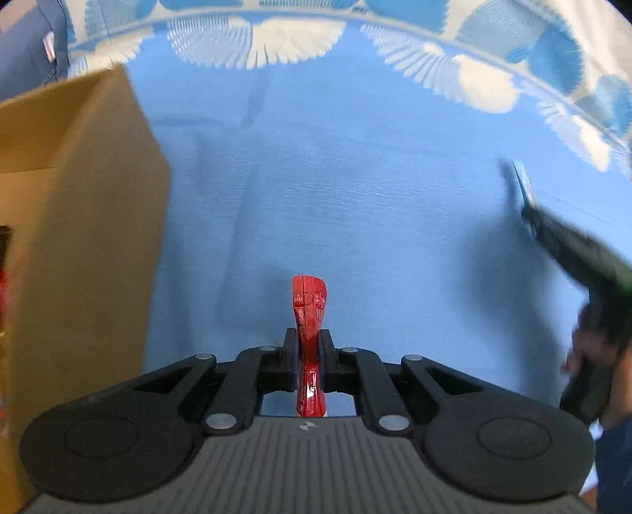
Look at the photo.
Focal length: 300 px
From the camera, how far is the spot at (403,339) in millimetres?
Answer:
About 214 mm.
Let me check the distance from the spot at (382,134) to the spot at (246,466). Give it in millimetres.
Answer:
Somewhere around 300 mm.
Need depth of the spot at (349,189) from the camera. Give it in millimetres.
Answer:
It's about 252 mm away.
Compute the depth of the spot at (246,466) in camera coordinates. Give it in millimetres.
Answer:
45 mm.
